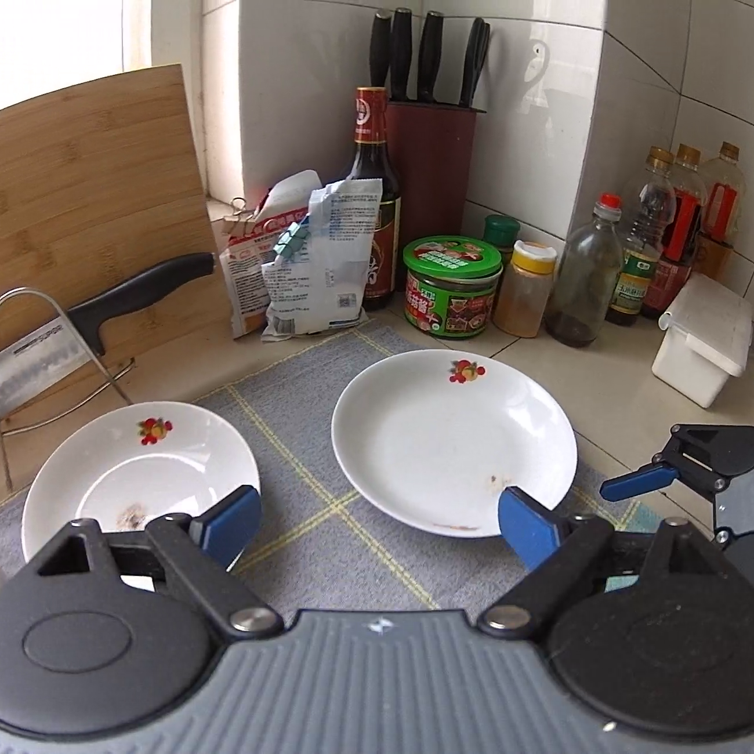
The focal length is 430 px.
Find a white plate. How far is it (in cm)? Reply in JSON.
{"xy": [435, 430], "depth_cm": 34.4}
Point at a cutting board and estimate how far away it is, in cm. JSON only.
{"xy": [71, 189], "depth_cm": 24.9}
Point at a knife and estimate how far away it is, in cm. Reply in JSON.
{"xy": [48, 354], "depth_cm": 26.0}
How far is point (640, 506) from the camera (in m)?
0.288
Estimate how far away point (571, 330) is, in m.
0.438
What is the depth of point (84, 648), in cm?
4.4
